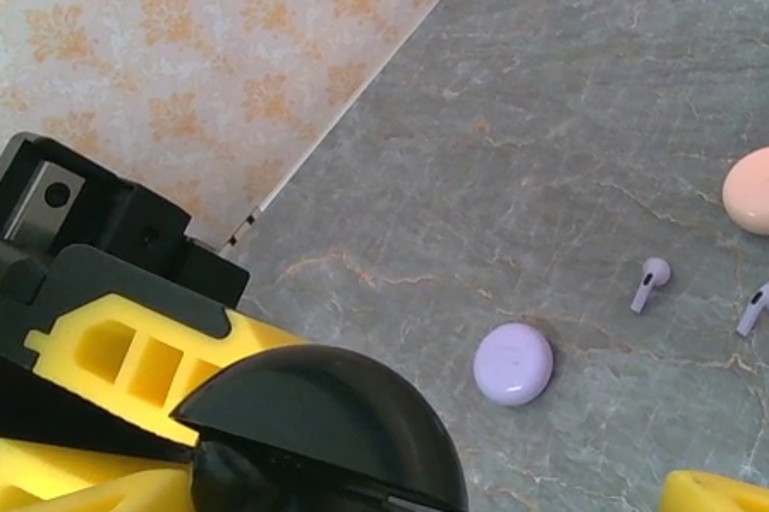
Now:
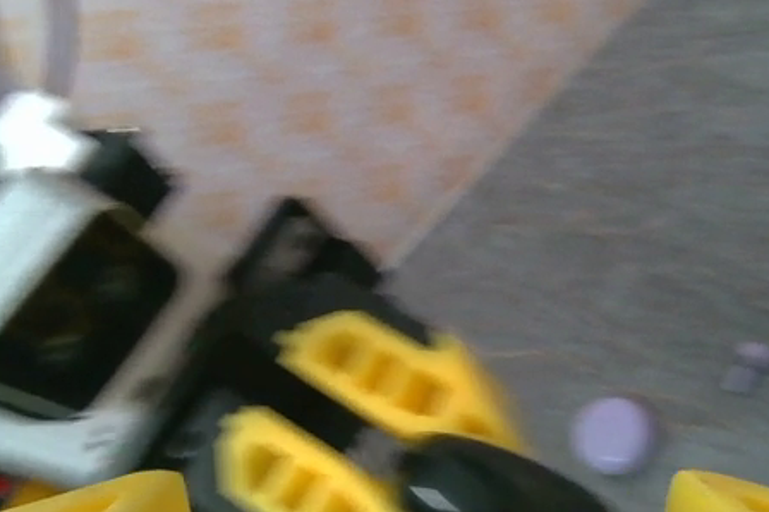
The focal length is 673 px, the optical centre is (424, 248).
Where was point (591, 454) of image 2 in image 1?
[489, 384]
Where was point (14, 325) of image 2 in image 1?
moved
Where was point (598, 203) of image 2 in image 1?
[494, 111]
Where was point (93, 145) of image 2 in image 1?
moved
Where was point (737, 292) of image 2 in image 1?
[638, 205]
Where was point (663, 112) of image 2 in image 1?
[561, 8]
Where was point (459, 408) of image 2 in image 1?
hidden
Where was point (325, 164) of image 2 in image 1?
[196, 77]
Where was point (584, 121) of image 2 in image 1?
[479, 20]
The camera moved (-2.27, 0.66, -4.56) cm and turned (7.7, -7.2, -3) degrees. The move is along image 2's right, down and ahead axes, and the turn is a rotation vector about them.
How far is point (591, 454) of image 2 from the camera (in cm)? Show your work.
Same point in image 1: (489, 384)
Lens distortion: small
Without the rotation = (489, 384) rotated by (-7.7, 7.2, 3) degrees = (570, 491)
Disparity in y = 491 - 454 = 37 px
Pixels from centre = 491 - 248 = 243 px
Depth = (focal length × move down - pixels from centre × move ahead) / disparity = (673 × 0.66 - 243 × (-4.56)) / 37 = (444.18 - (-1108.08)) / 37 = 1552.26 / 37 = 42.0 cm
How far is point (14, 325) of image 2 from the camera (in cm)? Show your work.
Same point in image 1: it moved, so can't triangulate
Estimated depth ≈ 12.7 cm
